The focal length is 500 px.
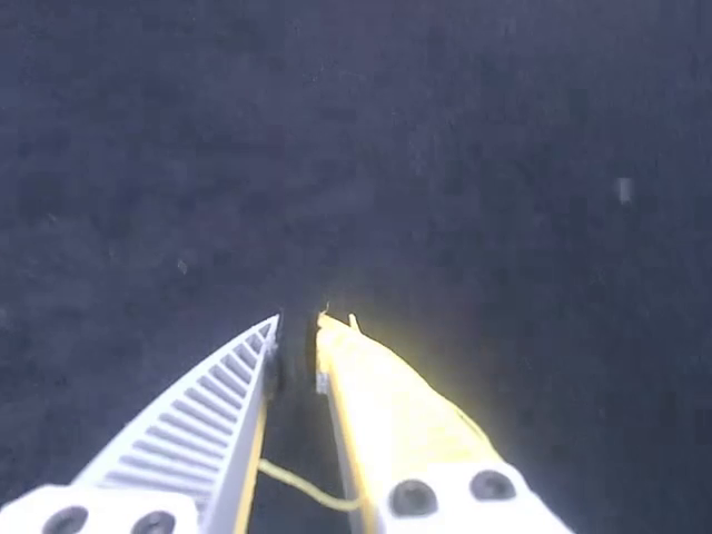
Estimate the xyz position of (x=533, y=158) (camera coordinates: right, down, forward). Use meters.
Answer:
(0.075, -0.040, 0.201)

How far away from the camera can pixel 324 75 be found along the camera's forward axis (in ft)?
0.618

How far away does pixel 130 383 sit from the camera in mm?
149

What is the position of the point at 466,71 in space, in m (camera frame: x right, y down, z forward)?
(0.049, -0.076, 0.204)

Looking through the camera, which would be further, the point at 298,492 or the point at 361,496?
the point at 298,492

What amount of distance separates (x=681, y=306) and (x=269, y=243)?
0.543 feet

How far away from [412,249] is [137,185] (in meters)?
0.094

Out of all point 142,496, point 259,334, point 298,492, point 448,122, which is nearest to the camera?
point 142,496

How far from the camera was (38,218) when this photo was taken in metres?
0.152

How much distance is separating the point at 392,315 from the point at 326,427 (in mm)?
43

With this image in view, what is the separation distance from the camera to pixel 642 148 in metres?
0.218

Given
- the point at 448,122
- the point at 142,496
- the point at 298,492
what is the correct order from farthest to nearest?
the point at 448,122, the point at 298,492, the point at 142,496

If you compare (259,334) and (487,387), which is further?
(487,387)

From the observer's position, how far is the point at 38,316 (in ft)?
0.480

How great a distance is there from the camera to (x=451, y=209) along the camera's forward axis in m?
0.187

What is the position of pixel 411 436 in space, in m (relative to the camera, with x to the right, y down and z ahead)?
(0.012, 0.031, 0.090)

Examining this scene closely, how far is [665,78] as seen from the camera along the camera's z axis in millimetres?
235

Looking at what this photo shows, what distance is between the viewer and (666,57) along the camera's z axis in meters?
0.240

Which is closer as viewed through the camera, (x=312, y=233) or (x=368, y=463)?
(x=368, y=463)

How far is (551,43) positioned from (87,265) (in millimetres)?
203

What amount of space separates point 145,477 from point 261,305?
0.085 meters

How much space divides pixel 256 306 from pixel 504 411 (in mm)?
92

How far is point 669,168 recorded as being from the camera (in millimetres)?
218
